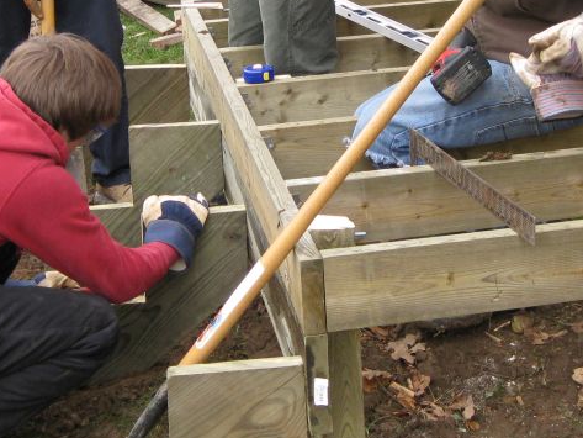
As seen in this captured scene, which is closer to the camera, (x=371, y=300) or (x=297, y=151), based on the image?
(x=371, y=300)

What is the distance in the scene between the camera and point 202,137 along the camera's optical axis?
473 cm

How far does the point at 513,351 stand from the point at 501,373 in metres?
0.14

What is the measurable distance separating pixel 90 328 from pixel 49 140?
594 millimetres

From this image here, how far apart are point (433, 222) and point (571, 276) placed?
0.60 metres

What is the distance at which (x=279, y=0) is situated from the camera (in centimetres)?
488

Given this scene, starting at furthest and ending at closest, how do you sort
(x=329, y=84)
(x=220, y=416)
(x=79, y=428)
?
(x=329, y=84) → (x=79, y=428) → (x=220, y=416)

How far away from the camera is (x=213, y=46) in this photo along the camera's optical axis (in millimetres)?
5306

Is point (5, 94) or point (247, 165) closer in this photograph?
point (5, 94)

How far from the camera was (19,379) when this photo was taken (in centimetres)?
356

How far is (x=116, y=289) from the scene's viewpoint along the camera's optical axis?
11.7ft

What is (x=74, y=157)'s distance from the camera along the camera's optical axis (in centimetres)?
546

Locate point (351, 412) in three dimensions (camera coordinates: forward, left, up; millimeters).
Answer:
(3458, -161, -515)

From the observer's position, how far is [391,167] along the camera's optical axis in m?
4.38

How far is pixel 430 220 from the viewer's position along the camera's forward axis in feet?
12.6

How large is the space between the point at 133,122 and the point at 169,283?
77.7 inches

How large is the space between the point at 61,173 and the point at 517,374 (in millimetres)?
1622

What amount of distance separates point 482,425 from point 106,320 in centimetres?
115

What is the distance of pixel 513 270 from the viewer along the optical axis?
3.33 m

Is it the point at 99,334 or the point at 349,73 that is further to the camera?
the point at 349,73

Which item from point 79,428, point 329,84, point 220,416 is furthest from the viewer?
point 329,84

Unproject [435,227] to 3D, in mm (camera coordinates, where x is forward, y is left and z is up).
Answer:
(3857, -435, -25)

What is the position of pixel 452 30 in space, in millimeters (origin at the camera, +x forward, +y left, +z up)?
(3380, -432, 504)
